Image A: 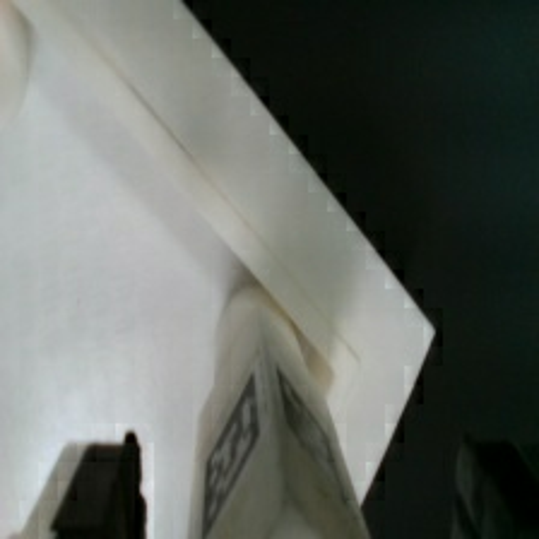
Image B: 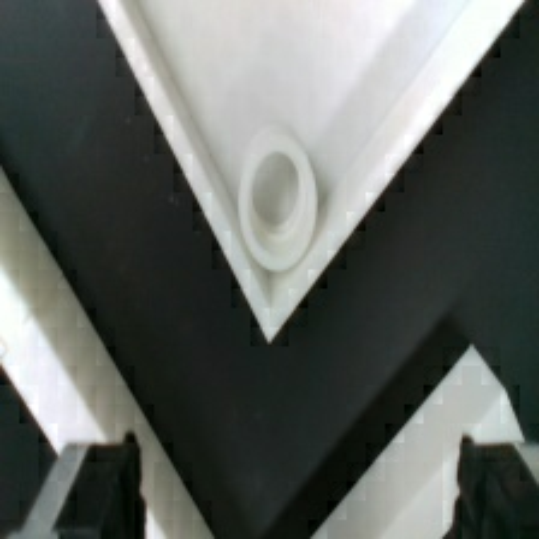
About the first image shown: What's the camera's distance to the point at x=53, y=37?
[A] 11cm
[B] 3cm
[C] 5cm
[A] 11cm
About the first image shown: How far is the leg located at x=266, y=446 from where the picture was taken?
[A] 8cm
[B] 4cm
[A] 8cm
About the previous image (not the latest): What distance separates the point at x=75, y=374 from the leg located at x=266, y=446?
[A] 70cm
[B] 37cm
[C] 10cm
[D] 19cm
[C] 10cm
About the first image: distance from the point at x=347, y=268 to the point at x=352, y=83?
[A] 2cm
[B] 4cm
[B] 4cm
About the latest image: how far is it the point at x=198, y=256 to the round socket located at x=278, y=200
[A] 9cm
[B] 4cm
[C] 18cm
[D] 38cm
[B] 4cm
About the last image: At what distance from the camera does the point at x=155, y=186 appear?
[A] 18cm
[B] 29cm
[A] 18cm
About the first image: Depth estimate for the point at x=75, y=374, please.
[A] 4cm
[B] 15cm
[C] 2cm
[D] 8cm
[B] 15cm
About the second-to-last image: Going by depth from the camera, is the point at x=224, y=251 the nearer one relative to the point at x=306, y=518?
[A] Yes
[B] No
[B] No
